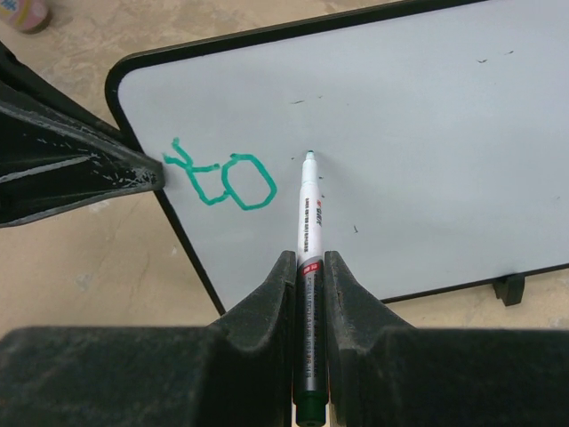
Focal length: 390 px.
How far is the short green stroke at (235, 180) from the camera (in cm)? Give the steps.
True size ≈ 5.2 cm
Endpoints: (183, 169), (277, 190)
Size in pixels = √((277 − 183)² + (190 − 169)²) = 96 px
Depth = focal length × true size / size in pixels = 390 × 5.2 / 96 = 21.1 cm
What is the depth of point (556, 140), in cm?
22.0
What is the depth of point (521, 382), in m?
0.03
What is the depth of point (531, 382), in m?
0.03
